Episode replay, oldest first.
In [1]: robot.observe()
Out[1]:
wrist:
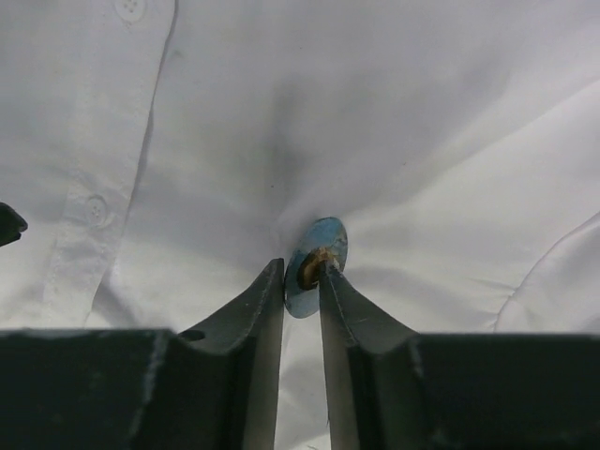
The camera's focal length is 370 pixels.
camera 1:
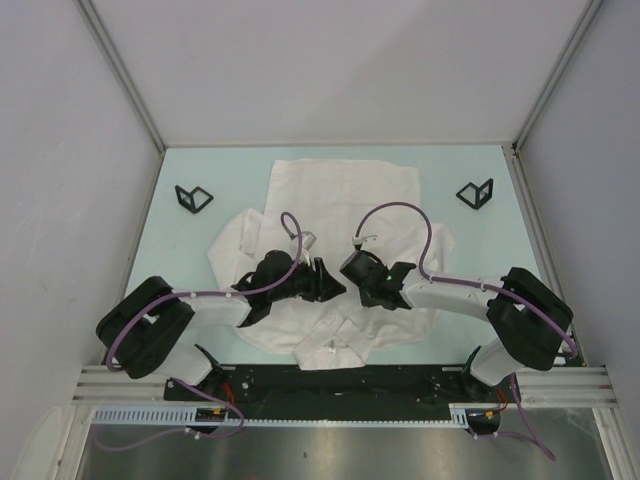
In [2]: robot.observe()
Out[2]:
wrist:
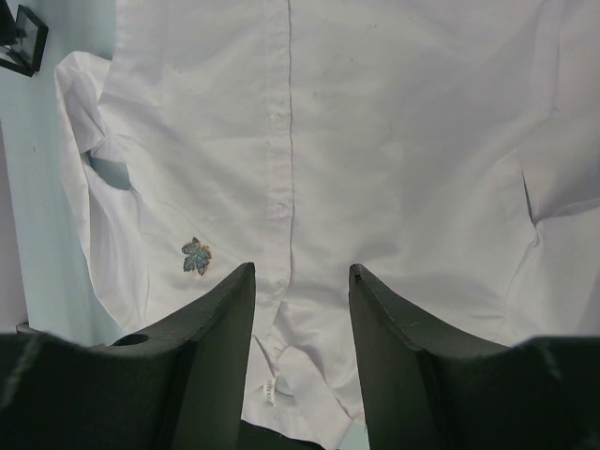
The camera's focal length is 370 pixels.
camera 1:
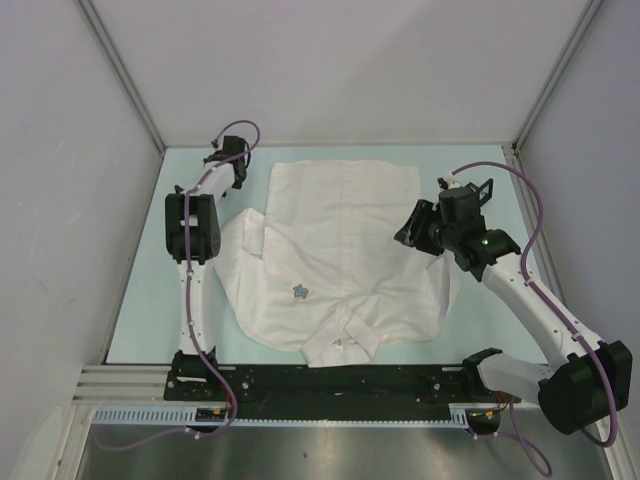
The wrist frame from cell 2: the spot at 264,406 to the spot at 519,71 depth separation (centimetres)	17.0
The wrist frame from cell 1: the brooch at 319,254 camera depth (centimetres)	14.5
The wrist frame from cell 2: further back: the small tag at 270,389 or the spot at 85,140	spot at 85,140
